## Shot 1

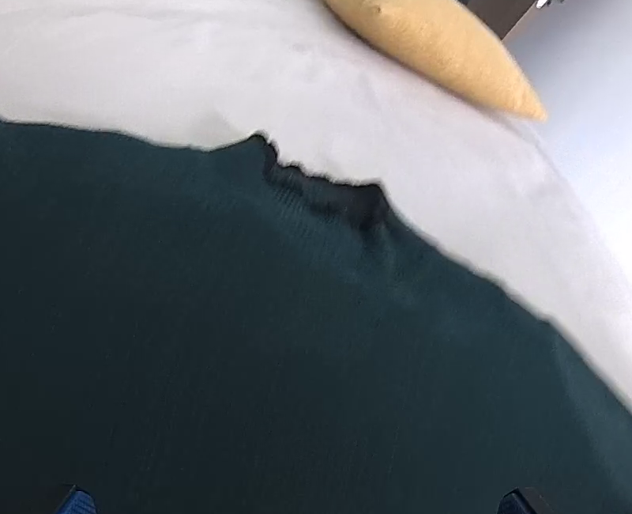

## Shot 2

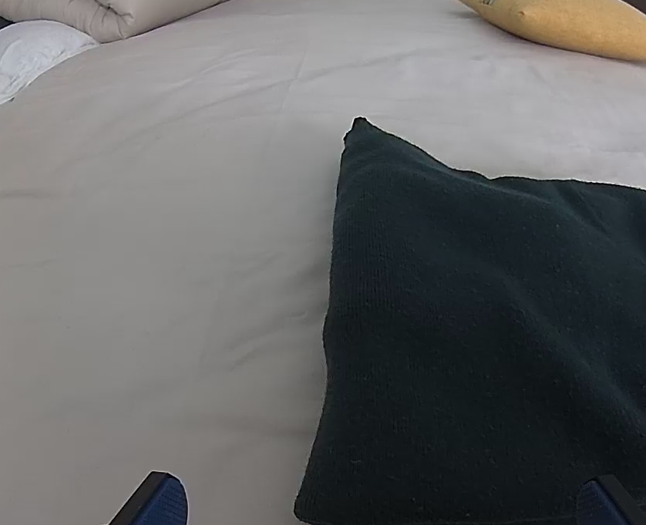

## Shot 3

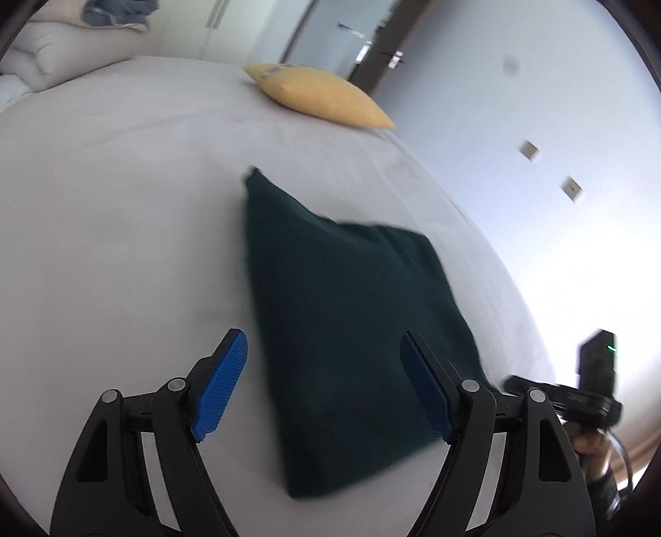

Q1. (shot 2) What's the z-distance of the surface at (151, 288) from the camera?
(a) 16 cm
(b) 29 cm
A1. b

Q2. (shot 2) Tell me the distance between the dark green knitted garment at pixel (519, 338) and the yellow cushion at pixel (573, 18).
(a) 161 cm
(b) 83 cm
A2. b

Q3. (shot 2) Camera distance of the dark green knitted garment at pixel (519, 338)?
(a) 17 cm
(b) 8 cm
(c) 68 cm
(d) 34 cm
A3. a

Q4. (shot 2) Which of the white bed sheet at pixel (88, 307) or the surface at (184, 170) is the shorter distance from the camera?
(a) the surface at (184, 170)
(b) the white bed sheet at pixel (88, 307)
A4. b

